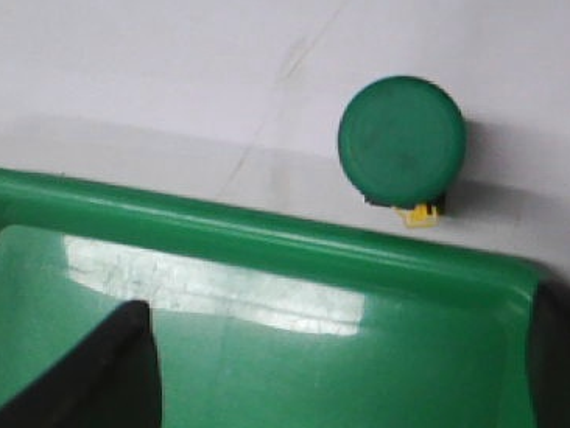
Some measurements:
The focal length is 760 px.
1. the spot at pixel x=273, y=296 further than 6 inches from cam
Yes.
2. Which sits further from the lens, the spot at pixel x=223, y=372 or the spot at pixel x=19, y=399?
spot at pixel x=223, y=372
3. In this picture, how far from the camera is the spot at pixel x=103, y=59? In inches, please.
12.7
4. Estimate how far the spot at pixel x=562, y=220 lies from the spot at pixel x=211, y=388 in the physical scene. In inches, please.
5.8
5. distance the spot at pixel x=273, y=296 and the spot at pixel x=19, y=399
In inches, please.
8.5
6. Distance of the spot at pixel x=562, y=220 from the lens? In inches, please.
11.1
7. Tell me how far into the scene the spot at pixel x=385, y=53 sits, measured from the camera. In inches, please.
11.8
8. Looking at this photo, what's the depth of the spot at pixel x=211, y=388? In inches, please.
12.1
